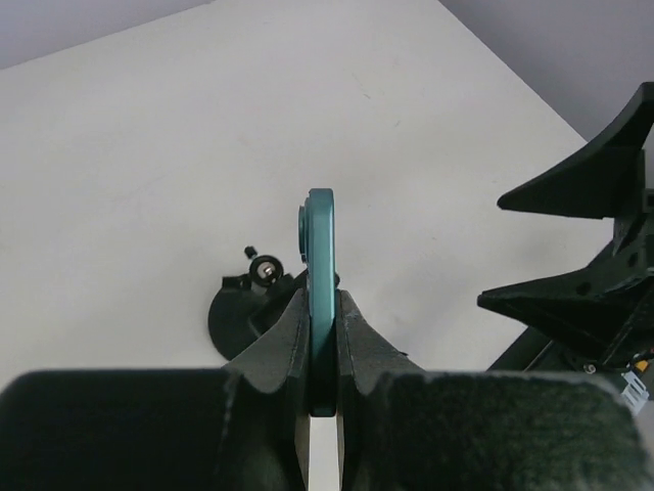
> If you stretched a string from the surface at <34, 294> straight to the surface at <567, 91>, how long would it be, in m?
Around 0.877m.
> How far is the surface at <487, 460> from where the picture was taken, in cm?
Around 3.0cm.
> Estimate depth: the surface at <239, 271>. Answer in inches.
Around 19.3in.
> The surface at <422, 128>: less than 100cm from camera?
Yes.
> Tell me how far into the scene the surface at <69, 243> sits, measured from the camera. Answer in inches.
Around 18.3in.
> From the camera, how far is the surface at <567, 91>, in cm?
Around 72.0cm.
